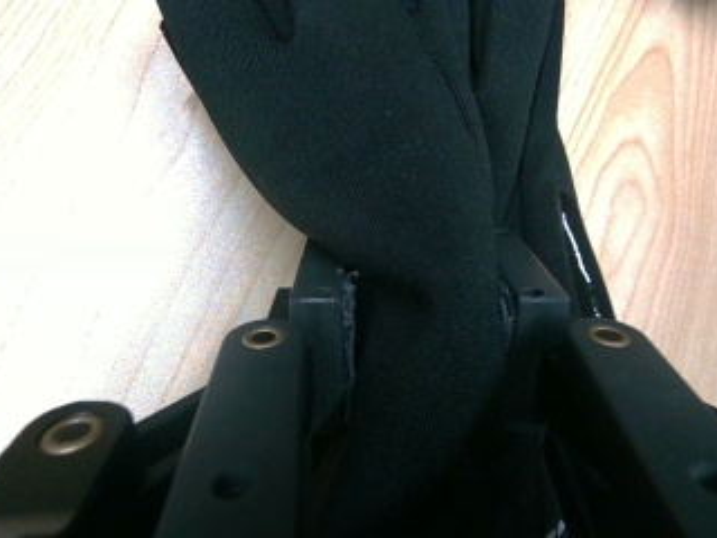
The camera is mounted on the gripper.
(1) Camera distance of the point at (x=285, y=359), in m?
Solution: 0.070 metres
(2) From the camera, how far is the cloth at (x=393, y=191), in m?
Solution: 0.083 metres
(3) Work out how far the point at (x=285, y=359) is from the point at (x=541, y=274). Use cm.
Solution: 4.7 centimetres
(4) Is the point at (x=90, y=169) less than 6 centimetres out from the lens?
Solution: nope
